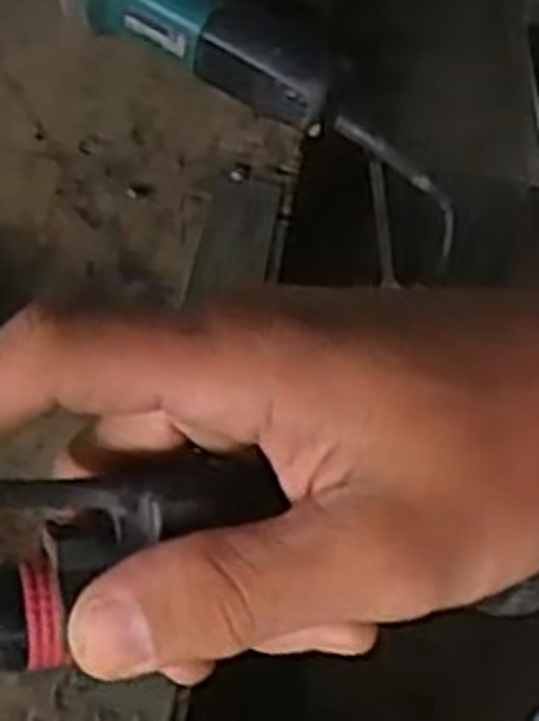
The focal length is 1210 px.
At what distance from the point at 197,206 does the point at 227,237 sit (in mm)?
33

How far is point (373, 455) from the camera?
23.8 cm

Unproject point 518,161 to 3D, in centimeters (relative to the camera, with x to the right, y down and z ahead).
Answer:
(20.6, -16.6, 102.0)

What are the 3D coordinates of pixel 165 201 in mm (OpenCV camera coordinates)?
(-68, -104, 788)

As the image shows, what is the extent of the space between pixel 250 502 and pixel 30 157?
580mm

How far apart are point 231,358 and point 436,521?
0.049 meters

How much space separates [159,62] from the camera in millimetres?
845

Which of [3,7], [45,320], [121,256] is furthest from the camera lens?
[3,7]

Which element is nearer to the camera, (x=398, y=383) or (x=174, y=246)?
(x=398, y=383)

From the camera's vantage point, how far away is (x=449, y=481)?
239mm

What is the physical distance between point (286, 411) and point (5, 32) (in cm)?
69.3

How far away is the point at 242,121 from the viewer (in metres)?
0.840

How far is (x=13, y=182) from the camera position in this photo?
0.775 meters

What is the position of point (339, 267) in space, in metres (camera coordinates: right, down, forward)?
(0.058, -0.079, 1.030)

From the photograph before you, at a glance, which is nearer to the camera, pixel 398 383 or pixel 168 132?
pixel 398 383

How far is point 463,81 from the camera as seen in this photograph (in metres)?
1.035

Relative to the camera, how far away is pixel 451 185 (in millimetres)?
1034

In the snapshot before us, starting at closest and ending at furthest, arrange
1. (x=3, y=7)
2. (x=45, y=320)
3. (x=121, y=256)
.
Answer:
(x=45, y=320) → (x=121, y=256) → (x=3, y=7)

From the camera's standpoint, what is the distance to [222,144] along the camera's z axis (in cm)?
82.6

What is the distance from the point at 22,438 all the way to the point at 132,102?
28.3 cm

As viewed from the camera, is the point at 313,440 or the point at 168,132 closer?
the point at 313,440

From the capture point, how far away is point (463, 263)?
107.9cm

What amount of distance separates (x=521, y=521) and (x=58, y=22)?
2.302 ft
